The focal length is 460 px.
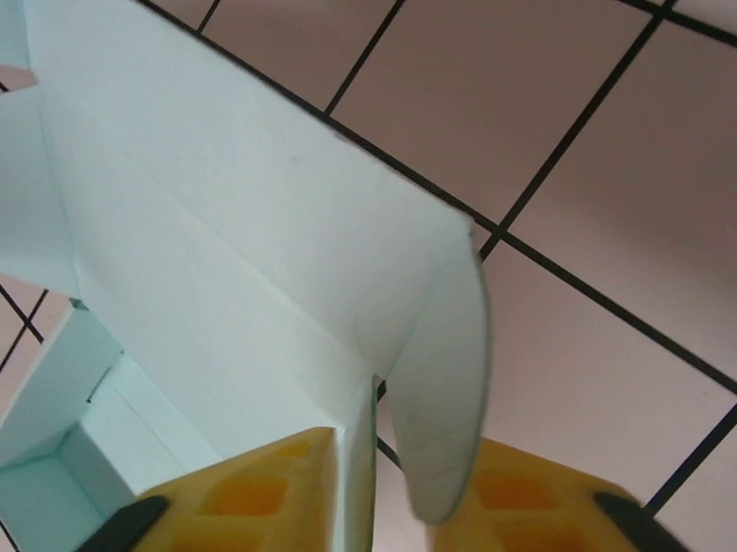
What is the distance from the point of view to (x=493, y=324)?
0.591 ft

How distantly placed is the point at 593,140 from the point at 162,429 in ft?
0.762

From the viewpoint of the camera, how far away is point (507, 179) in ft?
0.602

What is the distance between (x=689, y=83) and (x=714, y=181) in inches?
1.47

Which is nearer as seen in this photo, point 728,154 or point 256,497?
point 256,497

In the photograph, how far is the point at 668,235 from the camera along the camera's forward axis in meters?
0.161

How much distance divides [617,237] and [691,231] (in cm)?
2.3

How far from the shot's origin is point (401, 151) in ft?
0.659

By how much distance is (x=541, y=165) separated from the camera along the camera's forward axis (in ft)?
0.587

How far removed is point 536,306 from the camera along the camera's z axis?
0.575ft

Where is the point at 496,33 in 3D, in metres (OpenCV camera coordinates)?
(0.054, -0.104, 0.190)

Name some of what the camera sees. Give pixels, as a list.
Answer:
- box wall [229, 265]

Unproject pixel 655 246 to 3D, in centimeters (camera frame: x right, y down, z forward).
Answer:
(10.4, -1.2, 16.2)

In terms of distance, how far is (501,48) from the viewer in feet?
0.619

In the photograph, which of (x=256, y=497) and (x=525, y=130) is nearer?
(x=256, y=497)

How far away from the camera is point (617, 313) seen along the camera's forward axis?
0.165 m
